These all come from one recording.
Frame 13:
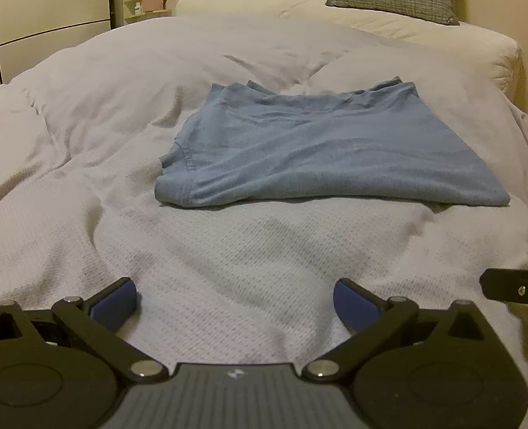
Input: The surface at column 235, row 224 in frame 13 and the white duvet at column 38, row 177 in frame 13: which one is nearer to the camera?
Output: the surface at column 235, row 224 in frame 13
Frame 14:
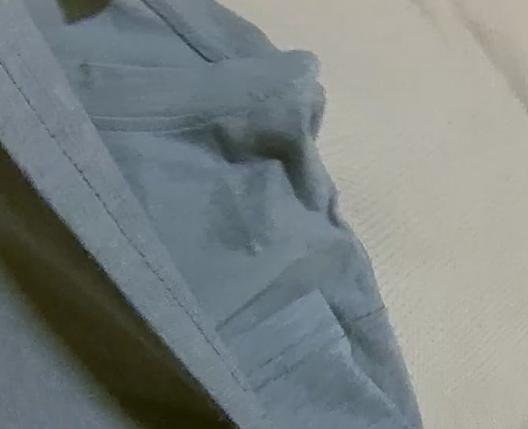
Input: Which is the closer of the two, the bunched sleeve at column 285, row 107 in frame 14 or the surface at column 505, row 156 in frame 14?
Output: the bunched sleeve at column 285, row 107 in frame 14
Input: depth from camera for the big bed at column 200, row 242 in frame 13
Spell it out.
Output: seventeen centimetres
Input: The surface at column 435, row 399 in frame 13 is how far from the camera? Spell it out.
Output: five centimetres
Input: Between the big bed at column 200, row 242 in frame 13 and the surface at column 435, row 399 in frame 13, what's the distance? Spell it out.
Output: fourteen centimetres
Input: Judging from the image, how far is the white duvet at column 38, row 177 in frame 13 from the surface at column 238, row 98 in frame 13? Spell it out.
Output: twenty-four centimetres
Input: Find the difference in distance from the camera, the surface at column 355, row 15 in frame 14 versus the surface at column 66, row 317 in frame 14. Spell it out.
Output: eight centimetres
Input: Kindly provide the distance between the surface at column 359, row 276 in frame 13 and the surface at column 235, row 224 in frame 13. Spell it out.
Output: eight centimetres
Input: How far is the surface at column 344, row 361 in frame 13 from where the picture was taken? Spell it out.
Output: seven centimetres
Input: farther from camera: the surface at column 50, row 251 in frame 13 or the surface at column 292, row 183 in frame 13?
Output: the surface at column 292, row 183 in frame 13
